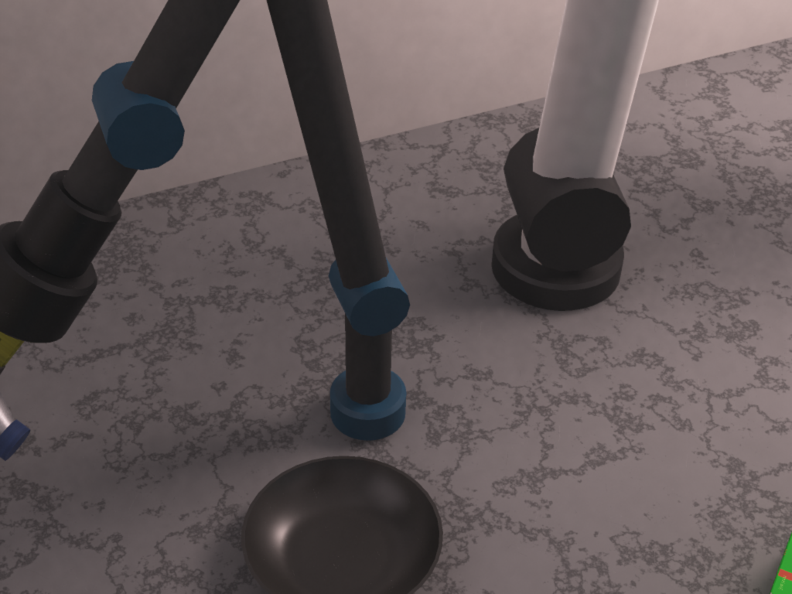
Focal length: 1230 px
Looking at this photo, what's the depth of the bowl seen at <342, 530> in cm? Along the camera's viewing axis, the bowl seen at <342, 530> is 102.6 cm out.
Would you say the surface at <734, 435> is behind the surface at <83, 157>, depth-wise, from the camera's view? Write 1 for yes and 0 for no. 1
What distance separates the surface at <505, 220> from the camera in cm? From the lens, the surface at <505, 220> is about 135.5 cm away.
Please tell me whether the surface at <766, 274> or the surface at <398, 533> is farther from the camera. Of the pair the surface at <766, 274> and the surface at <398, 533>, the one farther out is the surface at <766, 274>.
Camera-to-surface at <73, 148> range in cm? The surface at <73, 148> appears at a camera distance of 130.2 cm.
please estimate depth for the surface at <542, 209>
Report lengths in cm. Relative to the camera, the surface at <542, 209> sits at a depth of 116.2 cm.
